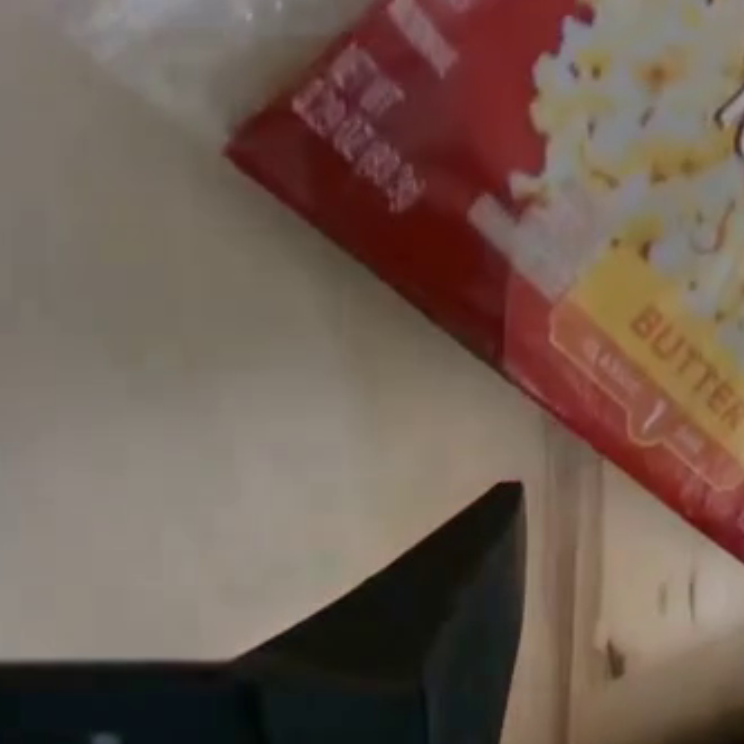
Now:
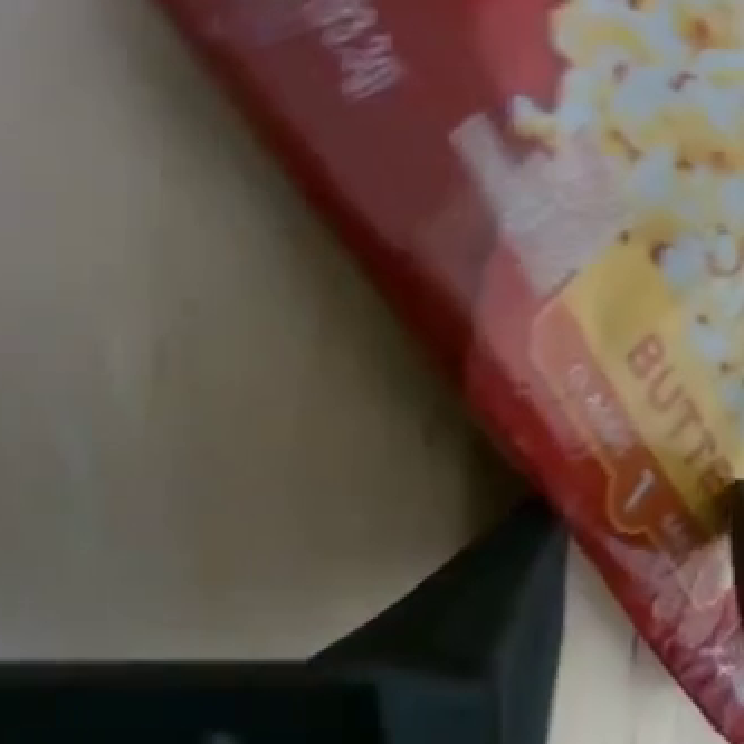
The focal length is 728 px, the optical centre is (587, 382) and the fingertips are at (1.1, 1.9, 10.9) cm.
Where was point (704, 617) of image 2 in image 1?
[726, 497]
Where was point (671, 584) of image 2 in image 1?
[691, 476]
